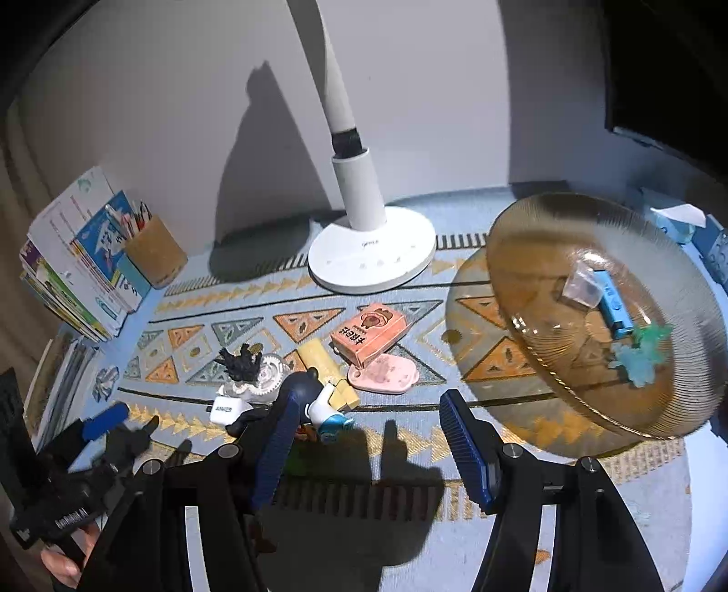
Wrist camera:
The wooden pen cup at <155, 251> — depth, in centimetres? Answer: The camera is 39.3 centimetres from the wooden pen cup at <155, 251>.
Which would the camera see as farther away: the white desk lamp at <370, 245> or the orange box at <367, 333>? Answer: Probably the white desk lamp.
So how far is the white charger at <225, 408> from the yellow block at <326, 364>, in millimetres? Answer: Approximately 97 millimetres.
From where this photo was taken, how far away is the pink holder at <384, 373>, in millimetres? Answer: 221 millimetres from the camera.
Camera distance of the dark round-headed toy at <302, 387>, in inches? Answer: About 8.0 inches from the camera.
